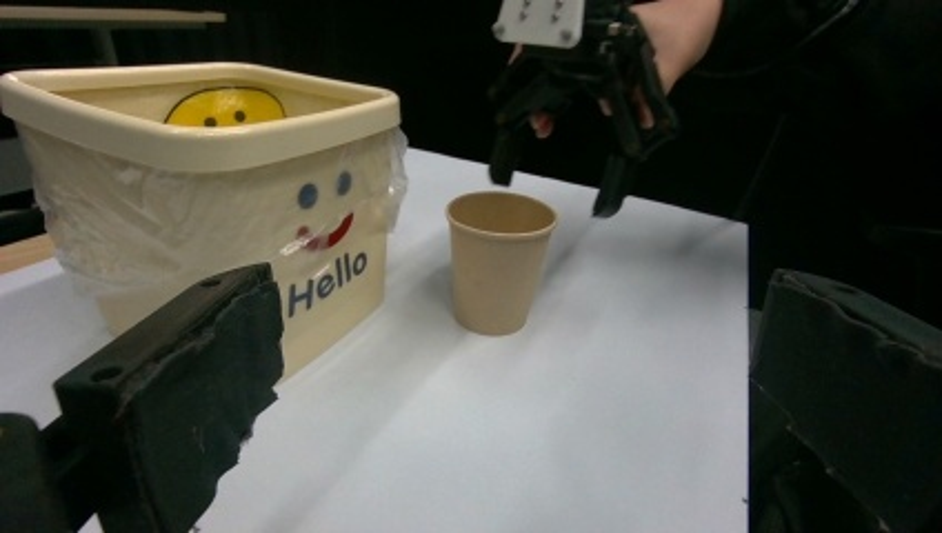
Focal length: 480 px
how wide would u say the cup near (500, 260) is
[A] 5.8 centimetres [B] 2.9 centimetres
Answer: A
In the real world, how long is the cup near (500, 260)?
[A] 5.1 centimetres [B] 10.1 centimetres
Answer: B
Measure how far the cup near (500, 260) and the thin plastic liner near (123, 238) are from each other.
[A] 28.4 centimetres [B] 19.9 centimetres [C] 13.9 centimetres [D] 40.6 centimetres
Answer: B
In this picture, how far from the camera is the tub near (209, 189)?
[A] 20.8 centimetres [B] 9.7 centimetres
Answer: A
